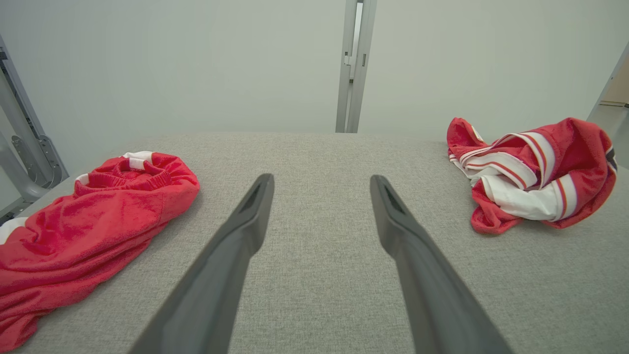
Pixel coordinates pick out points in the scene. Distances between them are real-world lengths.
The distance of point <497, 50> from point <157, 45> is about 1.049 m.
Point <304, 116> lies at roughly 0.825 m from the camera.
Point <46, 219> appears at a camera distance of 0.230 m.
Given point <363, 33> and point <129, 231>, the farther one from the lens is point <363, 33>.
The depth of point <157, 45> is 0.681 m.
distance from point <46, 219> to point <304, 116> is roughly 0.682 m
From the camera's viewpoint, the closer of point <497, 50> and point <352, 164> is point <352, 164>.
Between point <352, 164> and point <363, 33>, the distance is 0.513 m.
